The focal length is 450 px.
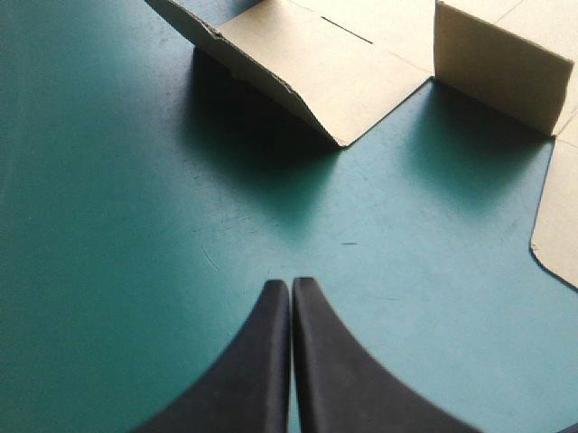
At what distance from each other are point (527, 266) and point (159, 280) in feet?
0.71

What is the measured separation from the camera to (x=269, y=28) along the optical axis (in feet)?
1.34

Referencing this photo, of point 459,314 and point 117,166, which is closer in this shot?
point 459,314

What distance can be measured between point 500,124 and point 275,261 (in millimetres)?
194

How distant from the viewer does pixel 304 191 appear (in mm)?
300

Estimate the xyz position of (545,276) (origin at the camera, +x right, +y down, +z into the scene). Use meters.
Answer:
(0.148, 0.047, 0.257)

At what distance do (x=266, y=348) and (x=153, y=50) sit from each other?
36.8 cm

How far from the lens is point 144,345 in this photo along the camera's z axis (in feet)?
0.80

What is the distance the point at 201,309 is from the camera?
25.4 centimetres

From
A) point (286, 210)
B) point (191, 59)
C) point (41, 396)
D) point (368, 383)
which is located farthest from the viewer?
point (191, 59)

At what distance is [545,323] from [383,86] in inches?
7.97

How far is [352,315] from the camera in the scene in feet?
0.82

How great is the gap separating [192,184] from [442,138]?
180mm

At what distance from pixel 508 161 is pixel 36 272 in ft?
1.03

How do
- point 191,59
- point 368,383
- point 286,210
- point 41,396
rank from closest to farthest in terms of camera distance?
point 368,383
point 41,396
point 286,210
point 191,59

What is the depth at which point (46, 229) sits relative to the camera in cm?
29.2

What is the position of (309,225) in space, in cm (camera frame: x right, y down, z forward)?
(1.5, 2.0, 28.4)

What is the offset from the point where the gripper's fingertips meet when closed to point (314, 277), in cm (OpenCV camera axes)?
(1.6, 1.8, 14.3)

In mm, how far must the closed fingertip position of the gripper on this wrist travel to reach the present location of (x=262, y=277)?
147

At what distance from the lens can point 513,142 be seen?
317 mm

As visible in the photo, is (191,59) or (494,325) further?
(191,59)

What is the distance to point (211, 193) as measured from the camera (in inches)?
11.89

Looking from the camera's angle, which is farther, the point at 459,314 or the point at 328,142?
the point at 328,142

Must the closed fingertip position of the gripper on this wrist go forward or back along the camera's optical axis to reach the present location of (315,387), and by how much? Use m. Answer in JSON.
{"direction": "back", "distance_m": 0.050}

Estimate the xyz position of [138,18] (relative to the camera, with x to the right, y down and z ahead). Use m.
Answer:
(-0.139, -0.167, 0.426)

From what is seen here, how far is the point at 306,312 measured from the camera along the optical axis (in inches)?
3.77

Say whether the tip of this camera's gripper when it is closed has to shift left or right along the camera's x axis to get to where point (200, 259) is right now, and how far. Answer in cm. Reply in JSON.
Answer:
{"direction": "left", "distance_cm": 5.4}
